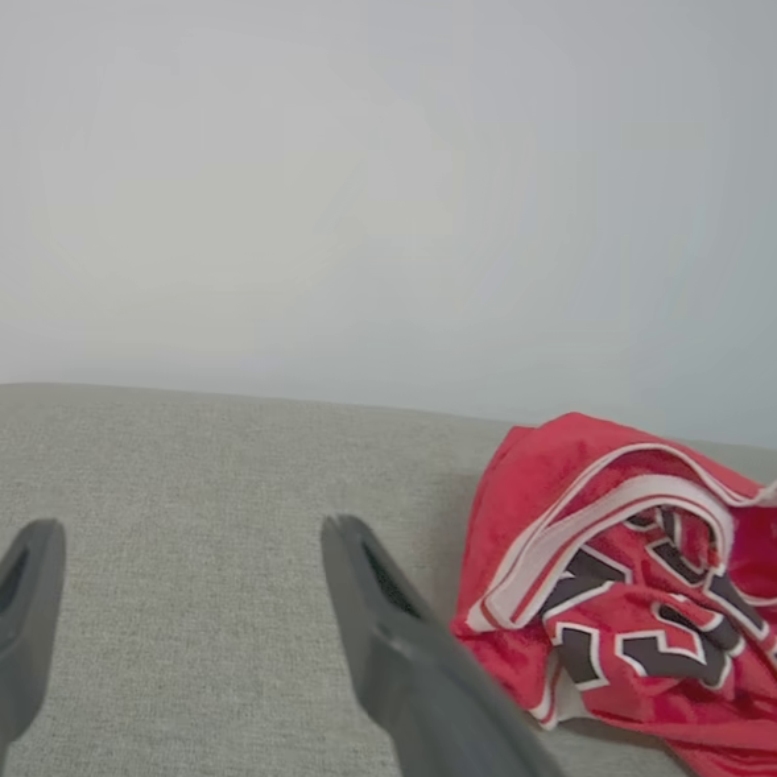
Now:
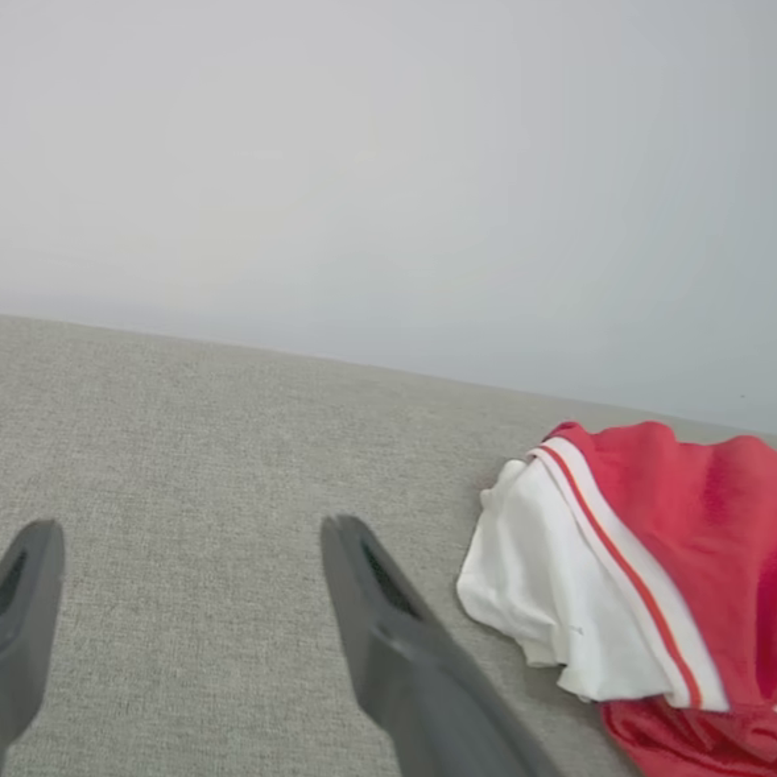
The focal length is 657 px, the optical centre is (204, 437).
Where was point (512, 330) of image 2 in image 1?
[548, 369]
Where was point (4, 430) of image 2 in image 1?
[104, 486]
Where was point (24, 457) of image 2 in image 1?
[124, 508]
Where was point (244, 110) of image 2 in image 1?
[288, 191]
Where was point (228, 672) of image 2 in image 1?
[320, 682]
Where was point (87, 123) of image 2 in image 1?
[150, 212]
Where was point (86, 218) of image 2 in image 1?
[150, 293]
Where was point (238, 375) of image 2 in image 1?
[299, 427]
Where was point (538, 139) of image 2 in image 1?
[557, 197]
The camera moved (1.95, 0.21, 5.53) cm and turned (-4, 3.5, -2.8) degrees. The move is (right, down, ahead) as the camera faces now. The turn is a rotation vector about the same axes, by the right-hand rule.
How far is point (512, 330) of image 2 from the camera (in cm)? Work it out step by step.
Match in image 1: (548, 369)
Lens distortion: small
With the camera's turn undone = (548, 369) rotated by (4, -3.5, 2.8) degrees = (505, 341)
Shift in y = 341 - 330 = 11 px
Pixels from centre = 341 - 437 = -96 px
Depth = (focal length · move down - pixels from centre · move ahead) / shift = (657 · 0.21 - (-96) · 5.53) / 11 = (137.97 - (-530.88)) / 11 = 668.85 / 11 = 60.8 cm
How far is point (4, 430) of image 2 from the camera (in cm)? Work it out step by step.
Match in image 1: (104, 486)
Lens distortion: small
With the camera's turn undone = (104, 486) rotated by (4, -3.5, 2.8) degrees = (62, 434)
Shift in x = 62 - 4 = 58 px
Pixels from centre = 62 - 204 = -142 px
Depth = (focal length · move right - pixels from centre · move ahead) / shift = (657 · 1.95 - (-142) · 5.53) / 58 = (1281.15 - (-785.26)) / 58 = 2066.41 / 58 = 35.6 cm
